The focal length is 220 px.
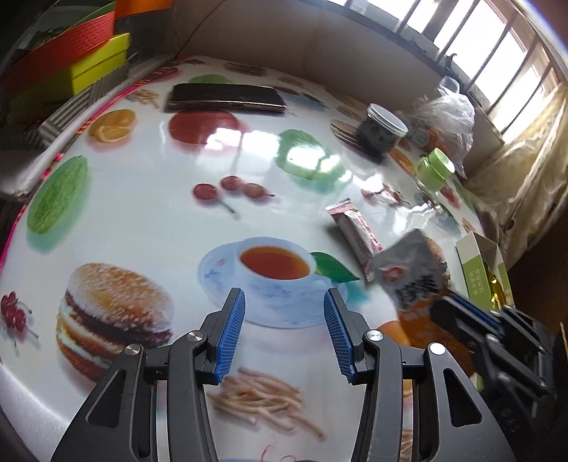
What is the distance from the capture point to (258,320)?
13.3 centimetres

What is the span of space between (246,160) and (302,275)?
12.1 cm

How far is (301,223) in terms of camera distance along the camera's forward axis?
0.183 metres

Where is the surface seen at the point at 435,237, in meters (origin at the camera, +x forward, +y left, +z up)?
(0.245, -0.208, 0.002)

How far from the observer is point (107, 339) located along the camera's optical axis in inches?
3.66

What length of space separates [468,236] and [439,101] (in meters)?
0.318

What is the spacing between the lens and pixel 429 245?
116 mm

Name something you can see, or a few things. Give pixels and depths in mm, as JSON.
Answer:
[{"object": "table", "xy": [141, 213], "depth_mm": 141}, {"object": "phone", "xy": [227, 97], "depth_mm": 239}, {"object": "plastic bag", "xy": [447, 117], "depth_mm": 326}, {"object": "green-capped bottle", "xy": [435, 172], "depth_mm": 271}]

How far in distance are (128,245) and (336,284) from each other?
0.158 meters

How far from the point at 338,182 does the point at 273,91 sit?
19.3 cm

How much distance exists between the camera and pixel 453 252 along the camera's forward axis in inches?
9.73

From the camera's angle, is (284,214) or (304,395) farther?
(284,214)

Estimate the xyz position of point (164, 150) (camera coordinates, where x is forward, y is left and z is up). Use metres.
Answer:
(0.176, 0.113, 0.084)

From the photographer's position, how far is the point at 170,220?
0.481ft

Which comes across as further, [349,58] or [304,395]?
[349,58]

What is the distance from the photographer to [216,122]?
0.218 meters

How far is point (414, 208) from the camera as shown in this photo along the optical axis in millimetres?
258

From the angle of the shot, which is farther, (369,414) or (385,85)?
(385,85)
